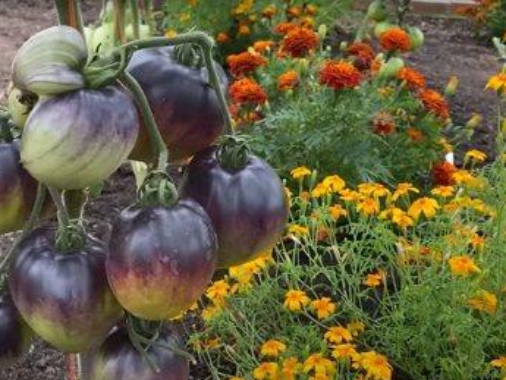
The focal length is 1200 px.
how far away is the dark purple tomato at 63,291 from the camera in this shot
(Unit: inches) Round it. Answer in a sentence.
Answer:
The dark purple tomato at 63,291 is at a depth of 27 in.
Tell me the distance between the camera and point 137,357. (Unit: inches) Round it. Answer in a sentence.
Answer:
The image puts point 137,357 at a depth of 30 in.
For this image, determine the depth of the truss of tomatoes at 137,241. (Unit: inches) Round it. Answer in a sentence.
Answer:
The truss of tomatoes at 137,241 has a depth from the camera of 26 in.
